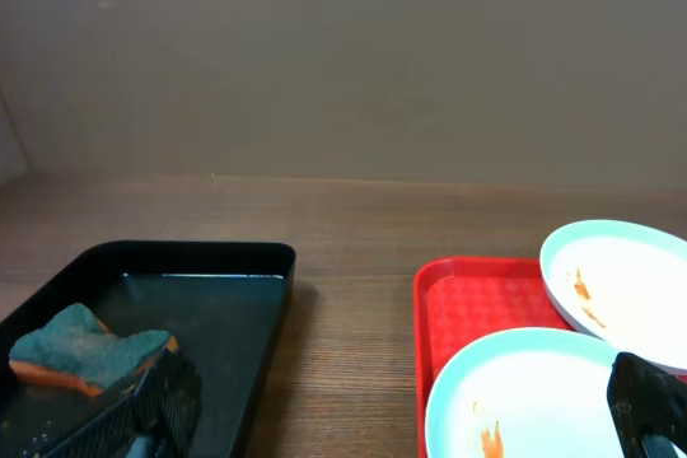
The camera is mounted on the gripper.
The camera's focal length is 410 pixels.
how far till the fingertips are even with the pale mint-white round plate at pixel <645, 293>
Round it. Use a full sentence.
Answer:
Looking down the gripper's axis, the fingertips are behind the pale mint-white round plate at pixel <645, 293> by 25cm.
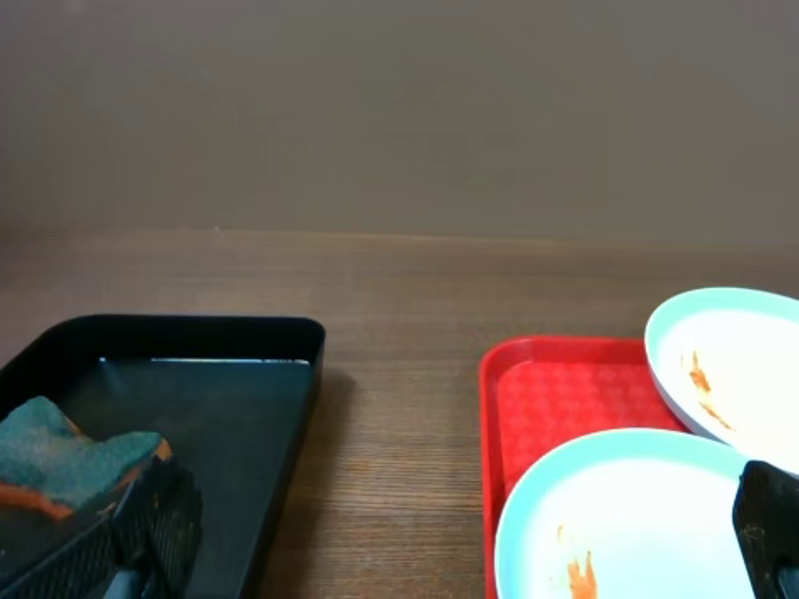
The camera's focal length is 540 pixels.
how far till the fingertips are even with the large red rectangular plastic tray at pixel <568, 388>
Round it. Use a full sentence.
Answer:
Looking down the gripper's axis, the fingertips are behind the large red rectangular plastic tray at pixel <568, 388> by 25cm.
